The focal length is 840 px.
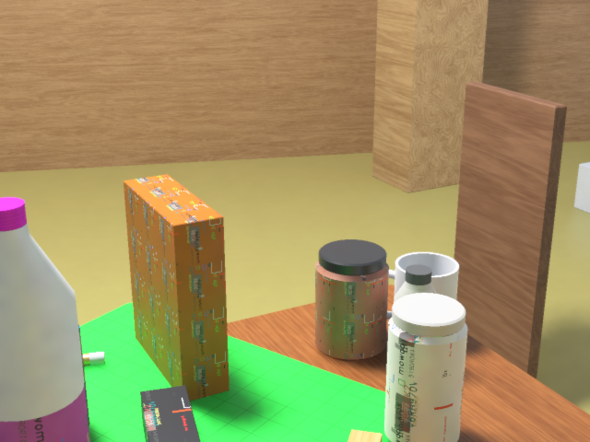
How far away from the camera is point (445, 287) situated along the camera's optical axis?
1018mm

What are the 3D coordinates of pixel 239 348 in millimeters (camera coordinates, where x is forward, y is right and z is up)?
(1041, -69, -158)

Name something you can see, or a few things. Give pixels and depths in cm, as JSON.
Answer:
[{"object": "jar", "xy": [351, 299], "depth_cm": 98.0}, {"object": "box", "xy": [178, 284], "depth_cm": 87.7}]

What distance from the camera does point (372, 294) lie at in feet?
3.227

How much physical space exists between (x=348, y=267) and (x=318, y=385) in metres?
0.139

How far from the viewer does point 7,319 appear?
1.971ft

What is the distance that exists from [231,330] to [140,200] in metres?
0.240

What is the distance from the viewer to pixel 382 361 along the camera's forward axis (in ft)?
3.331

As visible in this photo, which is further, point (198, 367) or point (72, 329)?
point (198, 367)

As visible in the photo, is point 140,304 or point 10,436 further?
point 140,304

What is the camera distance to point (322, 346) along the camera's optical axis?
40.25 inches

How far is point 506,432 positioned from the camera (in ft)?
2.879

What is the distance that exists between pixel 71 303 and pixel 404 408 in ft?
1.161

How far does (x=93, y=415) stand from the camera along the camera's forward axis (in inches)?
35.60

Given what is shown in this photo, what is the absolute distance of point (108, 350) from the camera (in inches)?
40.86

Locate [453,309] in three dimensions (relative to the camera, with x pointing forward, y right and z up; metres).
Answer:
(0.813, 0.153, -0.086)

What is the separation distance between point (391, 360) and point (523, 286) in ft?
4.429

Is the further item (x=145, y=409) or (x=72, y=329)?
(x=145, y=409)
